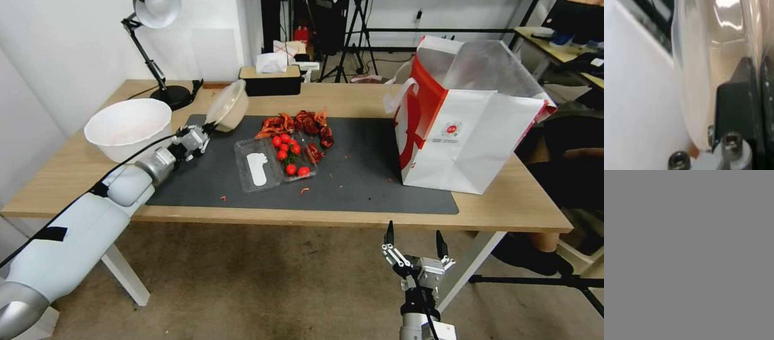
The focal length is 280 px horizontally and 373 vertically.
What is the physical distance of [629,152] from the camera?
19.77 inches

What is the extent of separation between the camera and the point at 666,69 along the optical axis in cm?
48.1

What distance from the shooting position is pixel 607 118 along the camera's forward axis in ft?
1.595

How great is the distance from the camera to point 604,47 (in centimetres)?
47.1

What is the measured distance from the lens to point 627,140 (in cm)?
49.6

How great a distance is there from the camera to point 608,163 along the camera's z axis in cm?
50.3

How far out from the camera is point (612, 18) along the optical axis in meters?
0.468

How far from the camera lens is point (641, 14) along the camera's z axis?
46.6 cm
